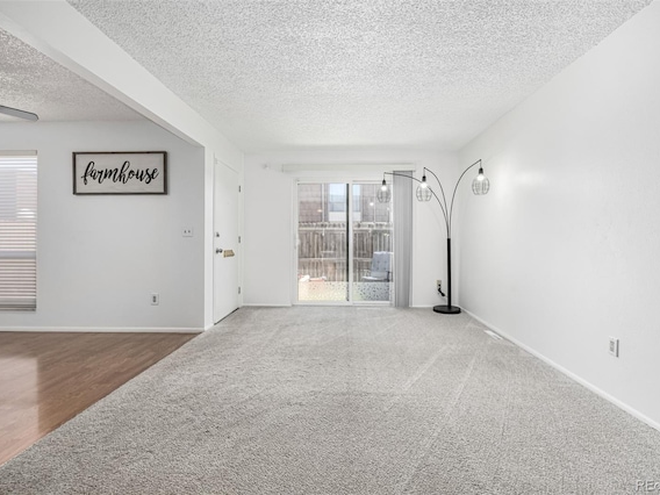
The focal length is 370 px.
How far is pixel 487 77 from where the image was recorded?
3.00m

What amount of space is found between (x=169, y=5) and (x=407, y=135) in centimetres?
320

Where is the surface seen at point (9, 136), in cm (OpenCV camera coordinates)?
(-373, -129, 439)

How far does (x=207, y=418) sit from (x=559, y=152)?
125 inches

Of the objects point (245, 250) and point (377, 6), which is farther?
point (245, 250)

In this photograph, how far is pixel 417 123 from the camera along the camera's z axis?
13.9ft

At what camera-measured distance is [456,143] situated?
200 inches

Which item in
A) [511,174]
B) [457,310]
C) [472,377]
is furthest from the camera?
[457,310]

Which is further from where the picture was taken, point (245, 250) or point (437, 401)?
point (245, 250)

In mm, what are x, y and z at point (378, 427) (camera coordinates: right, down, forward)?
(264, 979, 1999)

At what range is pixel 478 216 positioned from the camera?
471 cm

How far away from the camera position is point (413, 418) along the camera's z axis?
209 centimetres

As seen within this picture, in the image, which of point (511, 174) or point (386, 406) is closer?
point (386, 406)

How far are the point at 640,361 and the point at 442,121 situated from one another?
2.99 meters

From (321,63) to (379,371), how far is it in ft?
7.90

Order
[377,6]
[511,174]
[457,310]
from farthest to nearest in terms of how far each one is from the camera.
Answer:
[457,310]
[511,174]
[377,6]

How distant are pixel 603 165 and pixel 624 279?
76 centimetres

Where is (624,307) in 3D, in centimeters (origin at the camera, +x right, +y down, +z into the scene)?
(181, 37, 222)

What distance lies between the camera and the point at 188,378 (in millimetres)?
2759

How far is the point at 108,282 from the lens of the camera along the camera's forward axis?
14.2 ft

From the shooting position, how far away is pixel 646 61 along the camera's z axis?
80.2 inches

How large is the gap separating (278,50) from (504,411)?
2.80m

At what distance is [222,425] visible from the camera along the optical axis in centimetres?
204
